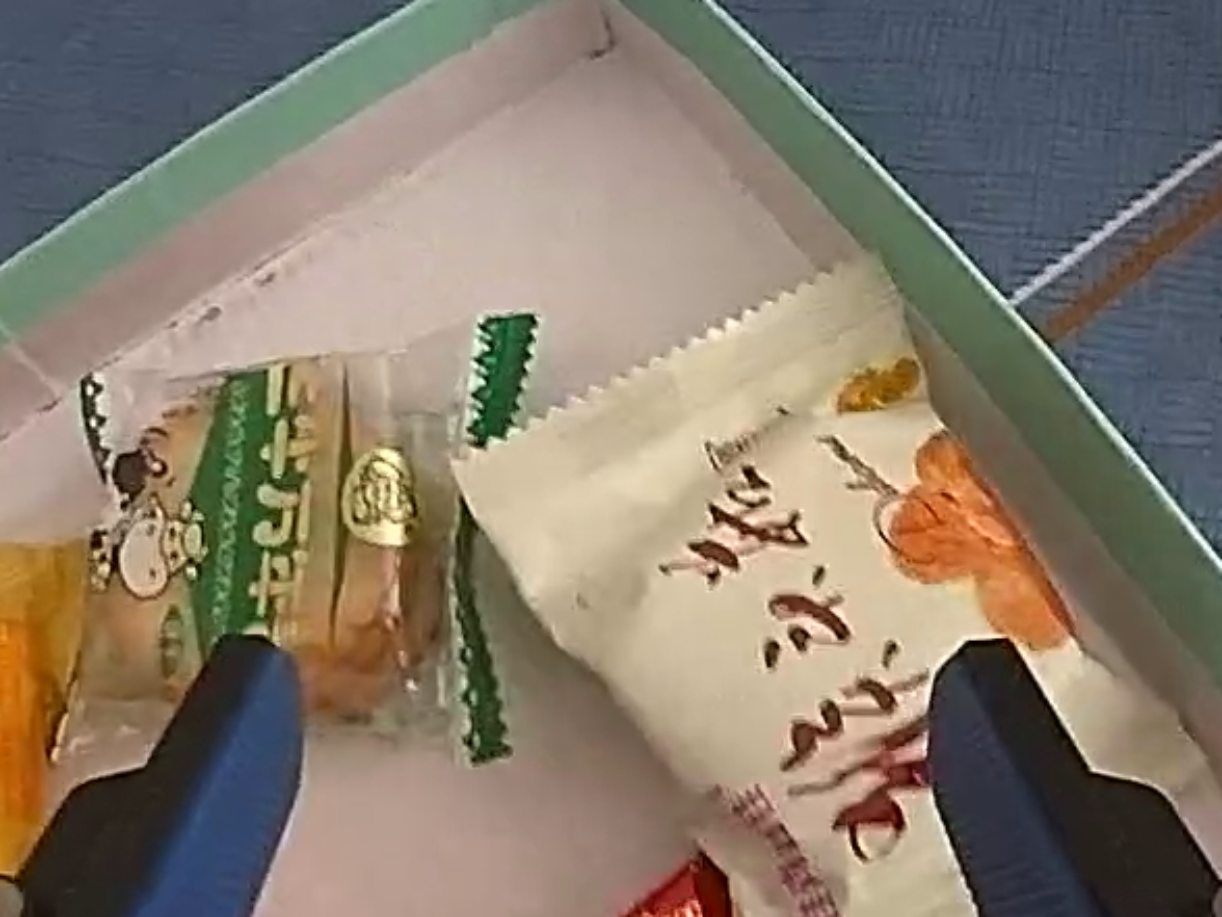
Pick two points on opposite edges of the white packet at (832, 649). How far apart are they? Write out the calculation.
True size: about 5.0 cm
Opposite edges: (652, 750), (1025, 543)
Size in the image = sqrt((1025 - 652)^2 + (750 - 543)^2) = 427 px
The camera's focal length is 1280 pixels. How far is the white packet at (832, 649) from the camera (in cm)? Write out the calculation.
Distance = focal length * true size / size in the image = 1280 * 5.0 / 427 = 15.0 cm
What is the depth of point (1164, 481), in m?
0.17
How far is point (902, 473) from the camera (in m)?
0.15
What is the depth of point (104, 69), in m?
0.25
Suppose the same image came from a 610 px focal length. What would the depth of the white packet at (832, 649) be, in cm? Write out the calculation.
Distance = focal length * true size / size in the image = 610 * 5.0 / 427 = 7.1 cm
